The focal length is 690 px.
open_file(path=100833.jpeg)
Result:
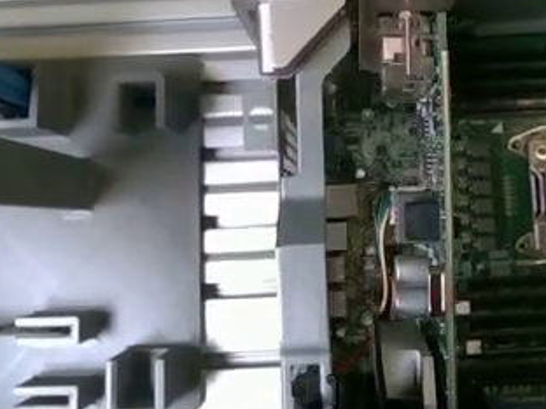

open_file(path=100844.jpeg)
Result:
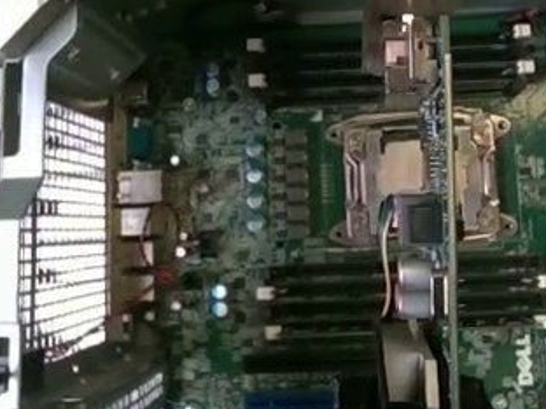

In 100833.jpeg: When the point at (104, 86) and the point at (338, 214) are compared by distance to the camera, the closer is the point at (338, 214).
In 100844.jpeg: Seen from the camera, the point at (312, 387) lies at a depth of 38.2 cm.
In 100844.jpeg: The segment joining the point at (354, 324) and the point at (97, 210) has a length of 14.6 cm.
